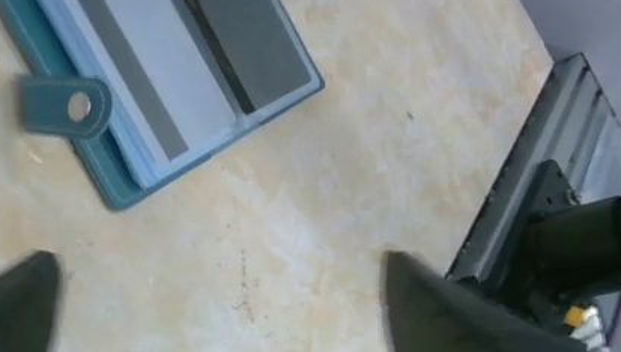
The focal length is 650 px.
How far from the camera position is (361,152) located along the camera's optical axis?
0.385m

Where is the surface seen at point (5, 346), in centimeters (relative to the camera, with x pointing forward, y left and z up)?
(10.3, 5.1, -2.9)

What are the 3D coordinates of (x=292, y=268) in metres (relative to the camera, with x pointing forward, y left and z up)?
(0.313, 0.010, -0.044)

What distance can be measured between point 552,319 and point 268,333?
0.257 m

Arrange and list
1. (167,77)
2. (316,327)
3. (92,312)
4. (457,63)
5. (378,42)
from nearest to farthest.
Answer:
(92,312) < (167,77) < (316,327) < (378,42) < (457,63)

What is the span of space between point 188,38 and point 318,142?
0.099 m

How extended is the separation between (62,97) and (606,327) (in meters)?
0.482

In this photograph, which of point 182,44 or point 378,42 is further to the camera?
point 378,42

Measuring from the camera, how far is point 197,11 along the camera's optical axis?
0.975ft

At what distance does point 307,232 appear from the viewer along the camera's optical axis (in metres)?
0.329

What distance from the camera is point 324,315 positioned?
0.320 metres

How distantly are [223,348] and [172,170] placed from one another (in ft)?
0.253

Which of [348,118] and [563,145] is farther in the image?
[563,145]

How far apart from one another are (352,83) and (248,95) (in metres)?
0.109

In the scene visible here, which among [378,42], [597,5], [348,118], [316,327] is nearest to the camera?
[316,327]

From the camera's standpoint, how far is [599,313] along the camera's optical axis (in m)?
0.536

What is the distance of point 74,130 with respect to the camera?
213 millimetres

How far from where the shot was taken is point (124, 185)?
0.806ft

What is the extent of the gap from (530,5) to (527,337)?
2.259 ft

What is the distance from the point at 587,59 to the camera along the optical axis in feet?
2.397

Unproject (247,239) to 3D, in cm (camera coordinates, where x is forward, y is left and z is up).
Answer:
(29.7, 3.0, -2.9)

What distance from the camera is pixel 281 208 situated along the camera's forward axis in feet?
1.051

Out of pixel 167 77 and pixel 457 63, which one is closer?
pixel 167 77
